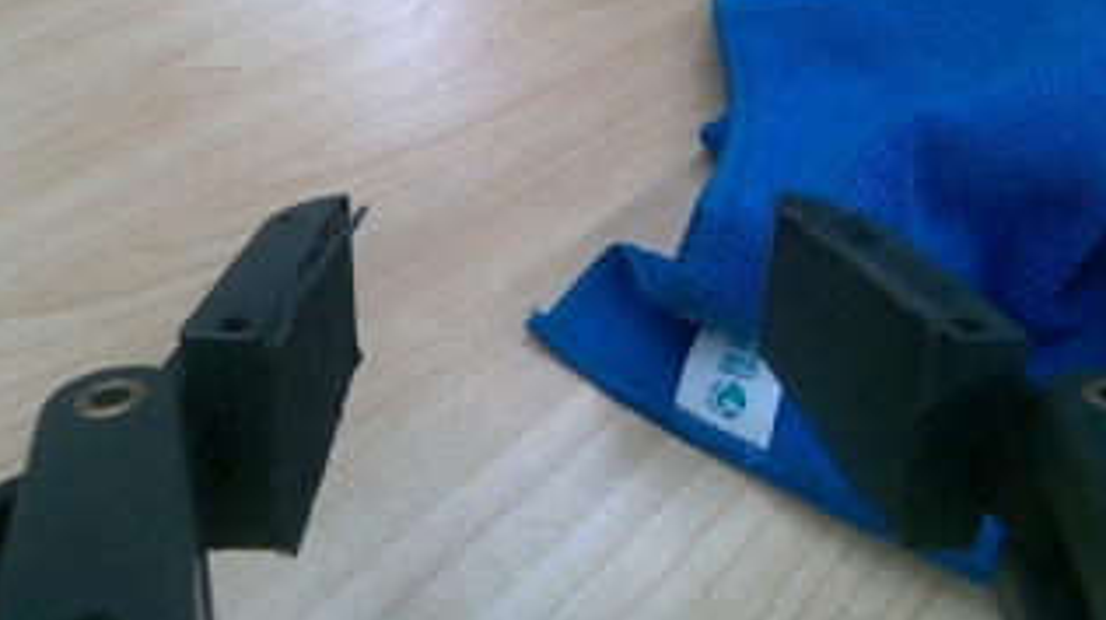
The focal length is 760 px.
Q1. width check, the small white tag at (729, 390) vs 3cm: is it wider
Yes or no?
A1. no

